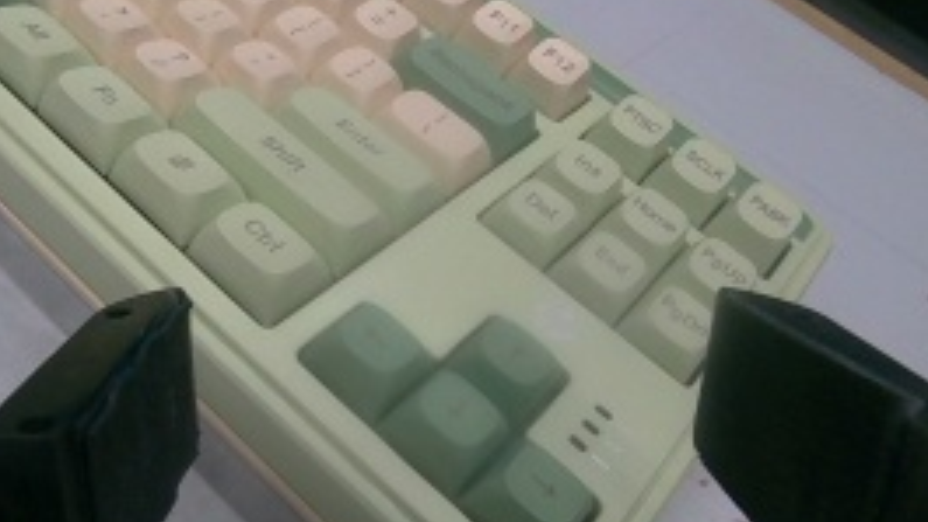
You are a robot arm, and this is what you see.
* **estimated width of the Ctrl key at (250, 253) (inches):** 1
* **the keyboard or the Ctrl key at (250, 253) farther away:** keyboard
